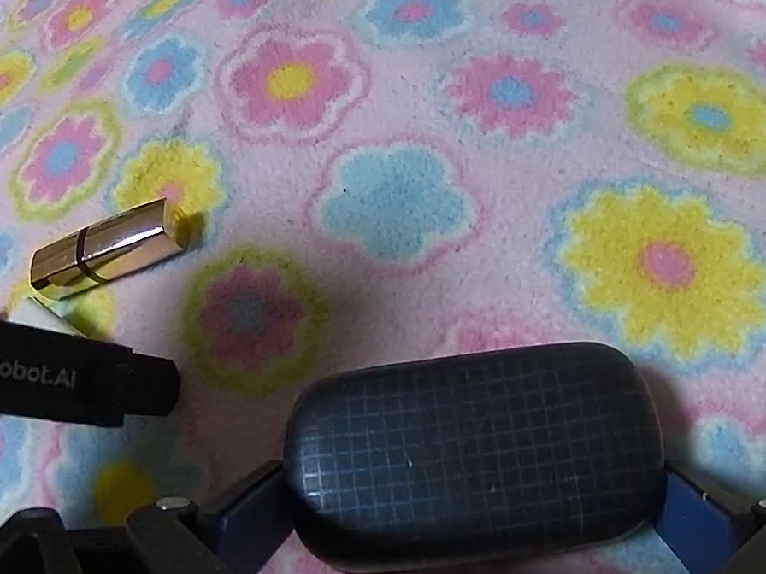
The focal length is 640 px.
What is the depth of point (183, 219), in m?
0.221
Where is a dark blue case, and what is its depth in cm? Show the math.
Pixel: (475, 455)
Edge pixels: (286, 485), (660, 434)
Apparent span = sqrt((660 - 286)^2 + (485 - 434)^2) = 377 px
Physical span: about 7.5 cm
Distance = focal length * physical span / apparent span = 640 * 7.5 / 377 = 12.7 cm
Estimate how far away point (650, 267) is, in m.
0.180
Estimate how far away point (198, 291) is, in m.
0.205
